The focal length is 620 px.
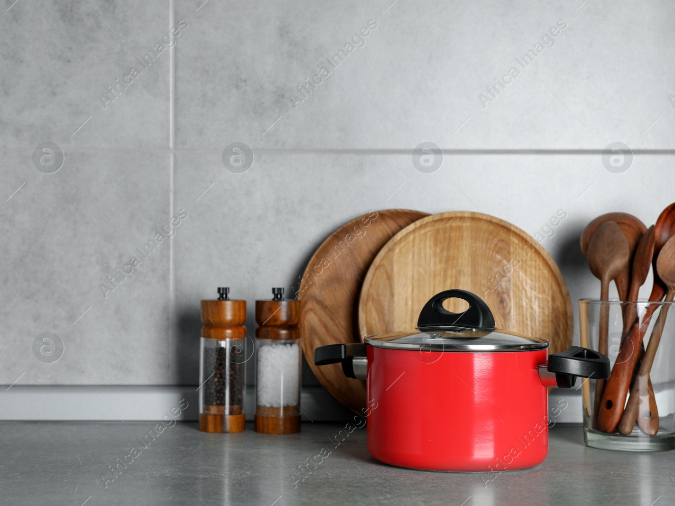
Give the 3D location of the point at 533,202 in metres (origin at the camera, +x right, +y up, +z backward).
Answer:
(0.34, 0.09, -1.08)

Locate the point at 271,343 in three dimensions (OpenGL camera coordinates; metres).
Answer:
(-0.10, -0.14, -0.95)

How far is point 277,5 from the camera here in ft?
3.56

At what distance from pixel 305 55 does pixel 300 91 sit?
0.06m

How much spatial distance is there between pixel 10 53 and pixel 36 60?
0.05 metres

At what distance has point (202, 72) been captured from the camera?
3.55 feet

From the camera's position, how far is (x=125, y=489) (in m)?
0.69

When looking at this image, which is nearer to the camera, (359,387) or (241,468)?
(241,468)

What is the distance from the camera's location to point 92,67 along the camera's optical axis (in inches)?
42.7

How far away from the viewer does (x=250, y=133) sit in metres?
1.08

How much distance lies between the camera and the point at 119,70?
1.09 meters

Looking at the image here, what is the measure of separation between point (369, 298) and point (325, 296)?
0.08 meters

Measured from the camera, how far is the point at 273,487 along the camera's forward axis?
2.27ft

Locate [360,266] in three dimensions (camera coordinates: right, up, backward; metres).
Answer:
(0.04, -0.02, -1.04)

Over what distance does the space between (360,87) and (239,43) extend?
23cm

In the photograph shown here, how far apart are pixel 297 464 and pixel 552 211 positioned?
2.03 ft

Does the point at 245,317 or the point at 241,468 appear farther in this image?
the point at 245,317

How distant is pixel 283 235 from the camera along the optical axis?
107 centimetres

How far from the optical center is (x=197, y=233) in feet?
3.52

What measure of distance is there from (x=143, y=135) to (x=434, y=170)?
51cm

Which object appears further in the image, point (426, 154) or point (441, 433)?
point (426, 154)
